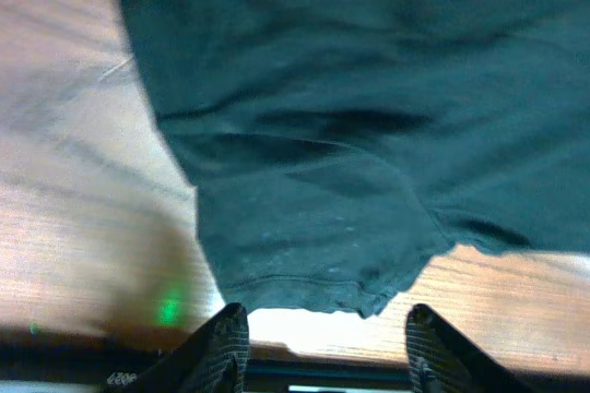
Is the black garment at 390,129 beyond where the jaws end up after a 200 mm advance along their pointing direction?
no
Based on this wrist cam shot, is the black garment at 390,129 left of where the TCP is now?
no
Where is the black garment at 390,129 vertically relative to where my hand is pointing, in the wrist camera image?
up 24 mm
